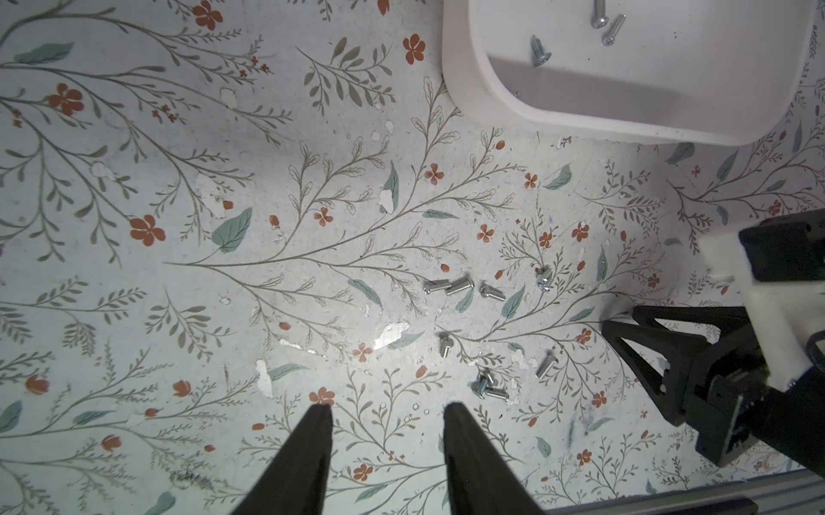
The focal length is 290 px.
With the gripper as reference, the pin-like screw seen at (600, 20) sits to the right.
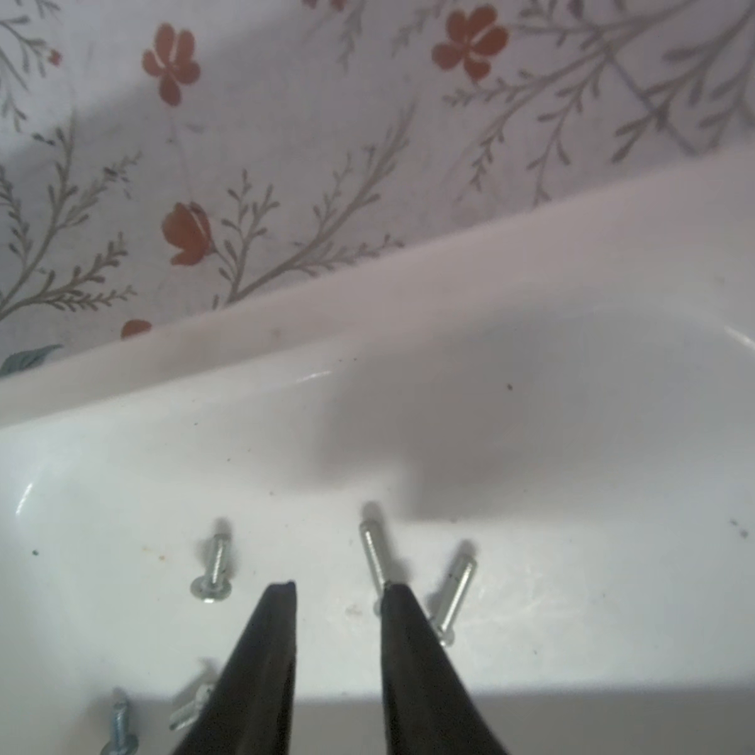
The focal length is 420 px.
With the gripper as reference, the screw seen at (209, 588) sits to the left.
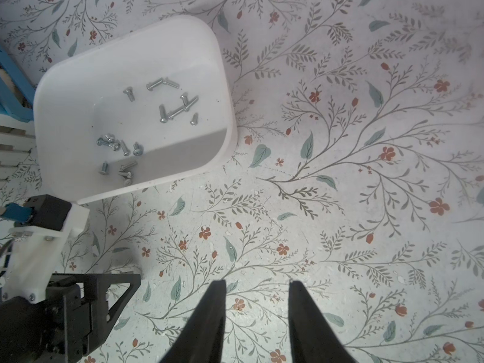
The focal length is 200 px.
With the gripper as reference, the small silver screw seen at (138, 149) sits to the left.
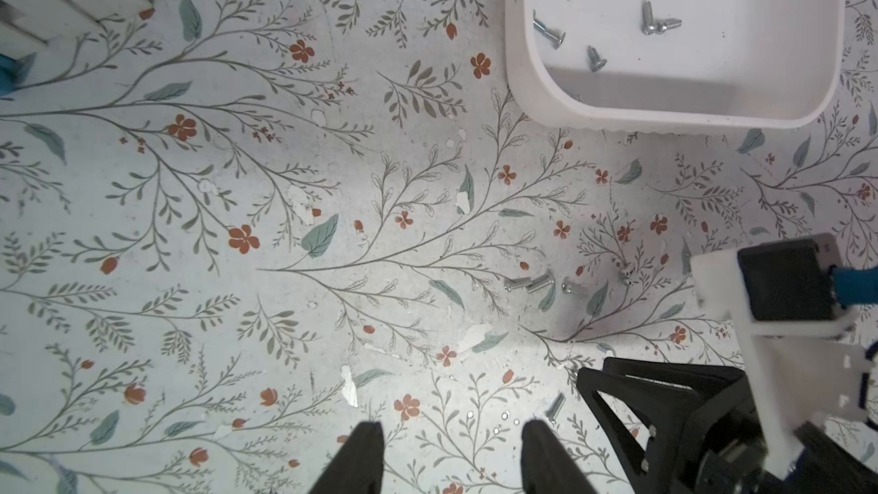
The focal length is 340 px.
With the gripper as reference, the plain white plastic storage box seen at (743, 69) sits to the right.
